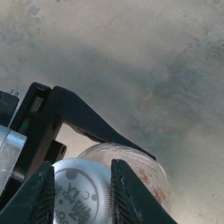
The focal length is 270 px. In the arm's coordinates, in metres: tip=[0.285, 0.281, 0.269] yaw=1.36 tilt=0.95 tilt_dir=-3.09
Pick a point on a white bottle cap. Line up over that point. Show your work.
White bottle cap: at (80, 204)
Spot straight below the gripper: (88, 175)
Offset right in the picture: about -0.003 m
Offset up in the picture: about -0.010 m
Picture right, in the arm's axes = (cos(yaw), sin(yaw)) = (cos(1.36), sin(1.36)) = (0.209, 0.978)
Picture up, in the arm's axes = (-sin(yaw), cos(yaw)) = (-0.978, 0.209)
Move = offset right * picture right + offset up * picture up = -0.003 * (0.209, 0.978) + (-0.010) * (-0.978, 0.209) = (0.009, -0.005) m
Target = tip + move = (0.285, 0.281) + (0.009, -0.005) = (0.294, 0.276) m
Distance to move = sqrt(0.009^2 + (-0.005)^2) = 0.010 m
Lined up already (within 0.02 m)? 0.010 < 0.02, so yes
